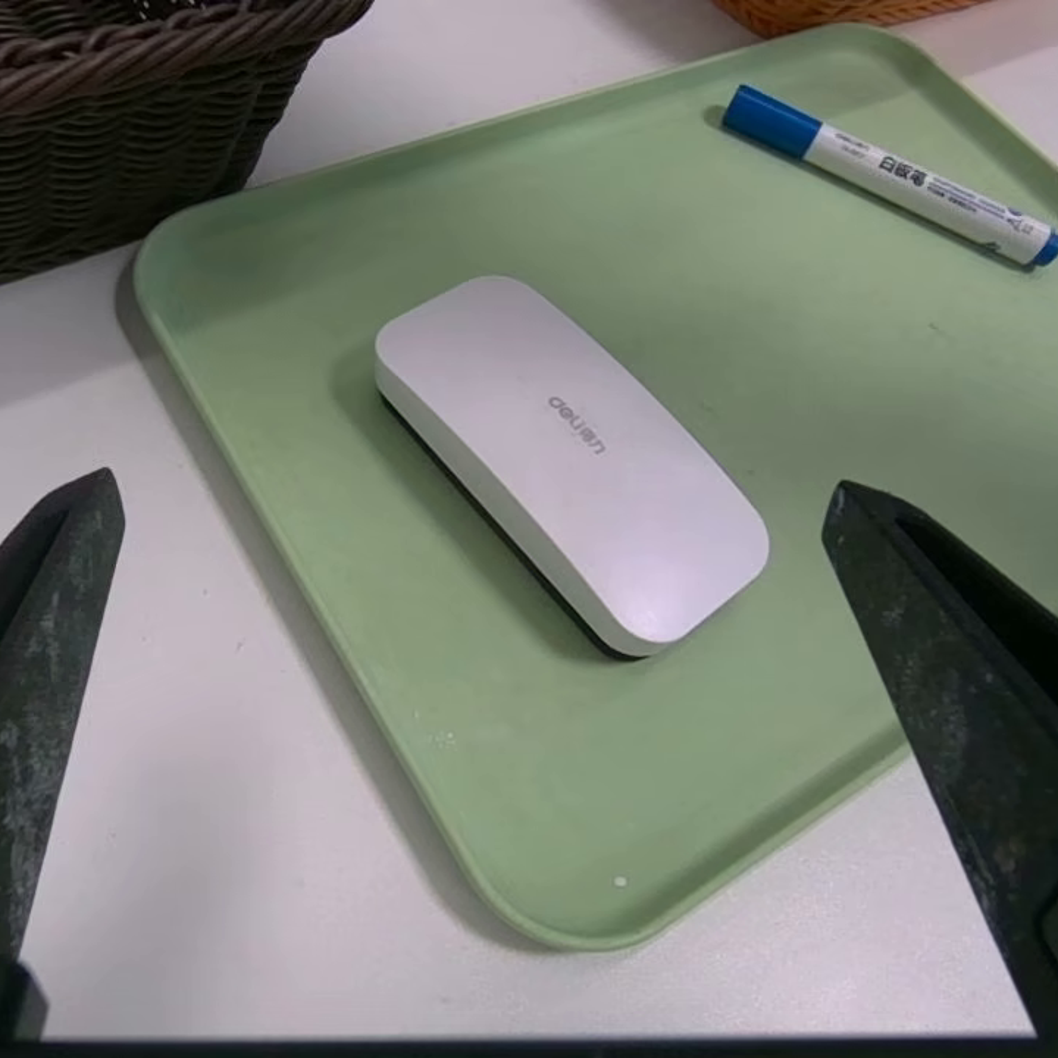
Operator: how long is the case actually, not in the image
Reply in plain English.
Robot: I'd put the case at 5.1 in.
Operator: Looking at this photo, what's the depth of the tray? Reply in plain English.
Robot: Around 13.0 in.
Operator: Tell me how far it is between the marker at x=891, y=174 and the tray at x=926, y=440. Reply in plain English.
Robot: The distance is about 4.9 in.
